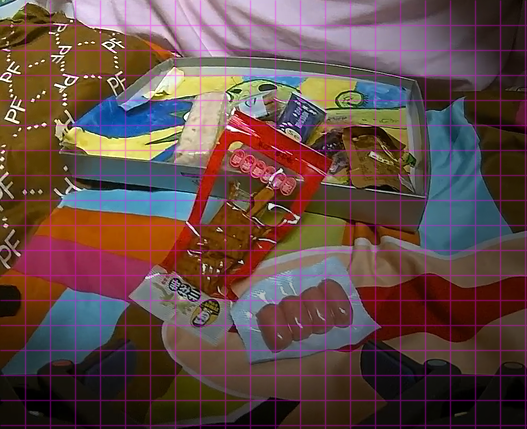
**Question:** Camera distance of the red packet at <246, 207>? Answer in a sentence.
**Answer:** By my estimate, the red packet at <246, 207> is 24.8 centimetres from the camera.

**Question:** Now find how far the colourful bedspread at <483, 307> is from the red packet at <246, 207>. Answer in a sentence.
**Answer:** A straight line from the red packet at <246, 207> to the colourful bedspread at <483, 307> would be 17.3 centimetres long.

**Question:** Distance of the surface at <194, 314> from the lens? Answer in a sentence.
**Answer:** The depth of the surface at <194, 314> is 23.4 centimetres.

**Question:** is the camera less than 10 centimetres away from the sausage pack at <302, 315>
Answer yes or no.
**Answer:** no

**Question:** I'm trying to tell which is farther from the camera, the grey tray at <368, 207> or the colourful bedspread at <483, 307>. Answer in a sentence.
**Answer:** Of the pair the grey tray at <368, 207> and the colourful bedspread at <483, 307>, the one farther out is the grey tray.

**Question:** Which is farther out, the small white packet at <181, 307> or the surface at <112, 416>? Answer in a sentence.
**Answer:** In this photo, of the small white packet at <181, 307> and the surface at <112, 416>, the more distant one is the small white packet at <181, 307>.

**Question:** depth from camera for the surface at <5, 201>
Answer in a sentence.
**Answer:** In this image, the depth of the surface at <5, 201> is roughly 27.6 centimetres.

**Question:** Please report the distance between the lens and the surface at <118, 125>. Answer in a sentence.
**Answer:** The distance between the lens and the surface at <118, 125> is 38.0 centimetres.

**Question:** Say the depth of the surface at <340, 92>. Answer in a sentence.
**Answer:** The scene depth at the surface at <340, 92> is 41.3 centimetres.

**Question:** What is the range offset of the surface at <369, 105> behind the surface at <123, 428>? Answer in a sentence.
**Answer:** The extra depth of the surface at <369, 105> over the surface at <123, 428> is 34.0 centimetres.

